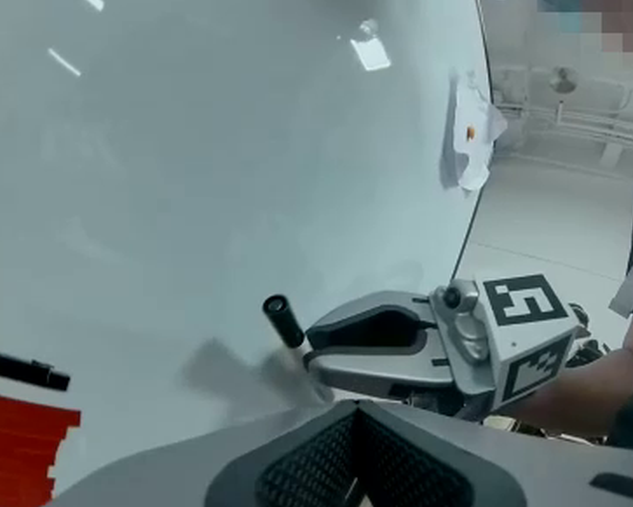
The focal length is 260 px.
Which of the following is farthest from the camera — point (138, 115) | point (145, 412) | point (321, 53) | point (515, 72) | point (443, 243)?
point (515, 72)

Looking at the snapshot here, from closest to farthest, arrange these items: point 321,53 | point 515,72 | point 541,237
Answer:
point 321,53, point 515,72, point 541,237

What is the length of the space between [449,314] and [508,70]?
2144 mm

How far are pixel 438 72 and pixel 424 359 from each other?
0.333m

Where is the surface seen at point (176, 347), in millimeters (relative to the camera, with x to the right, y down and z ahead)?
(-75, 49, 129)

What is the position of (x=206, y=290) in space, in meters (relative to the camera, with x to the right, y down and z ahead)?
(-0.059, 0.019, 0.137)

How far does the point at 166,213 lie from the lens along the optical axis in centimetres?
11.5

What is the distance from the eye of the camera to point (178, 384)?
0.132m

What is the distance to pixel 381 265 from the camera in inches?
10.58

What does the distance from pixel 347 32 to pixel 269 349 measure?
236 mm

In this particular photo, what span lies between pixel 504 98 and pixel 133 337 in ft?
7.925

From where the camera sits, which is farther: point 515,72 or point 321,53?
point 515,72

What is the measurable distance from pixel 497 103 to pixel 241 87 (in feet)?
7.691

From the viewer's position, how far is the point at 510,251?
176.1 centimetres

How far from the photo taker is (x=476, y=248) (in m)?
1.921

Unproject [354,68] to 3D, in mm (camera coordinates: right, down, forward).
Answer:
(25, -141, 176)

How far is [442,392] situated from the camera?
15.7 centimetres

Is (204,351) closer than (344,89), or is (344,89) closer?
(204,351)

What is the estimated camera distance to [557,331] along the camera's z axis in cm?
11.9

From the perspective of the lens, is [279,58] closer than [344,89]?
Yes

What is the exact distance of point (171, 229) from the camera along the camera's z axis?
4.64 inches

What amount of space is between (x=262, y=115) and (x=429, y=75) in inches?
9.45

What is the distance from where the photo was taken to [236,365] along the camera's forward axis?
15.9 centimetres
